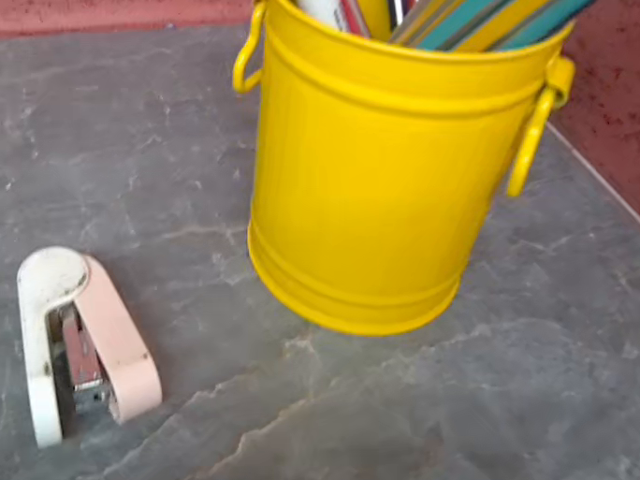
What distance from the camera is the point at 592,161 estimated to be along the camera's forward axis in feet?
1.412

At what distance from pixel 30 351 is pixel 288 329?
10.0cm

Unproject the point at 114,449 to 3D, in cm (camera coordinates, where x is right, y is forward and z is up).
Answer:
(-7.0, 20.5, -6.6)

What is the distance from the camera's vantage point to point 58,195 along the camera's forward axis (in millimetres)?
286

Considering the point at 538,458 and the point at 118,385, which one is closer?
the point at 118,385

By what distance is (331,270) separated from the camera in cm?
23.5

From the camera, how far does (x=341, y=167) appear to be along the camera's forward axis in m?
0.206

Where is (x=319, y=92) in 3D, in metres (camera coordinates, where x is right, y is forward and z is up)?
(-0.002, 0.194, 0.042)

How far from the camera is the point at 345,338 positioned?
254 millimetres

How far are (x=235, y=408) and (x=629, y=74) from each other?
30.3cm

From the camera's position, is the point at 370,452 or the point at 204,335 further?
the point at 204,335

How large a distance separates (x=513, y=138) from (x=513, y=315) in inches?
3.35

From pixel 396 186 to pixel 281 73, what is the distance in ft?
0.163

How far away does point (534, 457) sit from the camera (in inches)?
9.19

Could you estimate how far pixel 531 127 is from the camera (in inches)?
8.56

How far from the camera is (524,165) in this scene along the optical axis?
221 millimetres

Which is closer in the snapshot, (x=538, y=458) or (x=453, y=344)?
(x=538, y=458)

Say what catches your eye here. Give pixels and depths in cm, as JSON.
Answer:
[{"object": "yellow pencil bucket", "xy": [380, 164], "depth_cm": 20.2}, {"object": "small pink-and-white stapler", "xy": [83, 343], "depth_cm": 20.6}]
